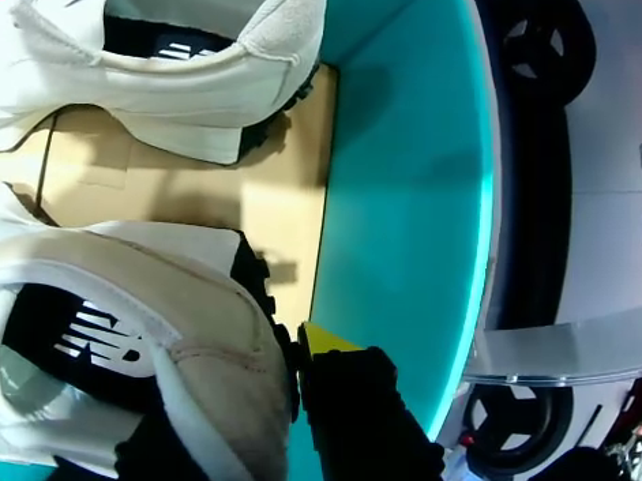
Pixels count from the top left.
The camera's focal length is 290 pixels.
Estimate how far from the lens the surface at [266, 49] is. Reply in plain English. The depth of the surface at [266, 49] is 3.4 inches.
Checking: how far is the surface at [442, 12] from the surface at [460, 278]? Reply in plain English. As the crow flies, the surface at [442, 12] to the surface at [460, 278] is 5.3 inches.
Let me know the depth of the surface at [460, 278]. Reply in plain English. The picture puts the surface at [460, 278] at a depth of 4.1 inches.
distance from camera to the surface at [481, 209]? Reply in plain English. In camera coordinates, the surface at [481, 209] has a depth of 3.9 inches.
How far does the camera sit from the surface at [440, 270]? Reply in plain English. From where the picture was taken, the surface at [440, 270] is about 4.5 inches away.
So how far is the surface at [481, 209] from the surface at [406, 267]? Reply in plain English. The direct distance between the surface at [481, 209] and the surface at [406, 267] works out to 1.9 inches.
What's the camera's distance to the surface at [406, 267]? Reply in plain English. The distance from the camera to the surface at [406, 267] is 5.3 inches.
